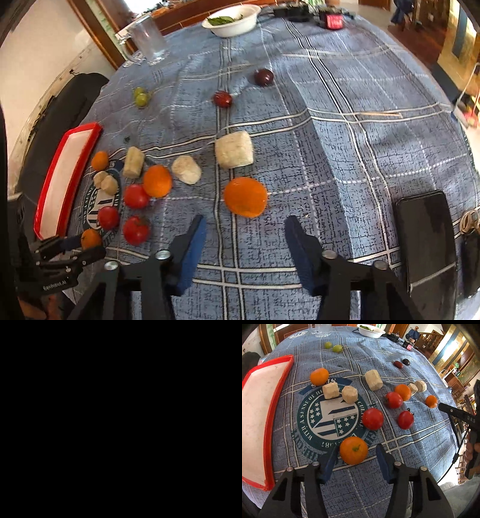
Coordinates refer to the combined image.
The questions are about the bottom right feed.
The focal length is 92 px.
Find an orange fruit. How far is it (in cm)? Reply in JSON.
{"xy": [354, 452], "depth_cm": 10.0}
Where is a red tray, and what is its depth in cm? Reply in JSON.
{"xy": [286, 369], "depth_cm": 13.2}
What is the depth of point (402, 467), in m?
0.07
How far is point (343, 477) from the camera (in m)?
0.11
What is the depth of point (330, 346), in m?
0.21
